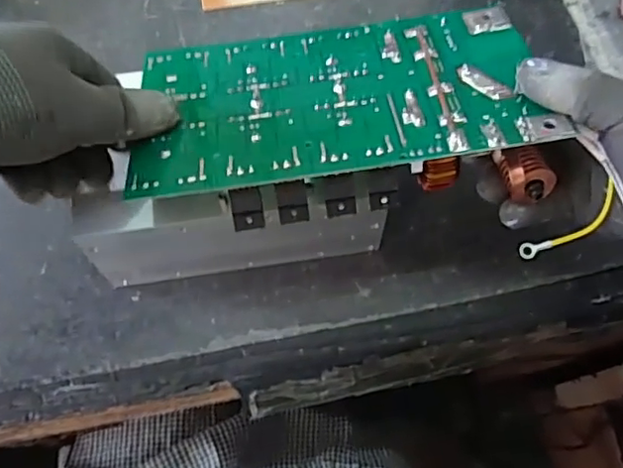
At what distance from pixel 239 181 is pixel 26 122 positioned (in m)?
0.09

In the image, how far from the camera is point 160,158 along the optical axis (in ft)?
0.99

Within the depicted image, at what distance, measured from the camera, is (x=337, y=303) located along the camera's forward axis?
0.38 metres

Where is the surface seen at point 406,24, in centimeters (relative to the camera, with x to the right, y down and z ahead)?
(6.0, -13.2, 35.5)

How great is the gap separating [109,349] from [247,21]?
271 millimetres

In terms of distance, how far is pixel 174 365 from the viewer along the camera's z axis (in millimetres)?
369

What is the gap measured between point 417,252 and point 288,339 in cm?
10.2

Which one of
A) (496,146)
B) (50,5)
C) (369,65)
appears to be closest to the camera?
(496,146)

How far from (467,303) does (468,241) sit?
0.147 feet

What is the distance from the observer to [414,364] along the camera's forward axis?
1.280 feet

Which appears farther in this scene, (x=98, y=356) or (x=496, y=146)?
(x=98, y=356)

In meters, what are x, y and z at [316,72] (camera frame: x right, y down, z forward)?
(0.004, -0.094, 0.334)

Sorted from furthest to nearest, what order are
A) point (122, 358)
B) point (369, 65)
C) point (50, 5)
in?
point (50, 5) > point (122, 358) > point (369, 65)

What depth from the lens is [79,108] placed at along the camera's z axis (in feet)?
0.87

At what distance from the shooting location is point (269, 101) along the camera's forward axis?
322 millimetres

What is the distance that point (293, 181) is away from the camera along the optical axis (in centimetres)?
29.3

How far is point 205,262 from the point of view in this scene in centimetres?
38.6

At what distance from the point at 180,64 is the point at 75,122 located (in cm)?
10.4

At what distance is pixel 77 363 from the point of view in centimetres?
36.8

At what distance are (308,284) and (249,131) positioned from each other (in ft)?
0.39

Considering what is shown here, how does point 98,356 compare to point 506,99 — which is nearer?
point 506,99

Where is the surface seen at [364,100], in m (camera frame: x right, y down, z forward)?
(0.030, -0.074, 0.315)
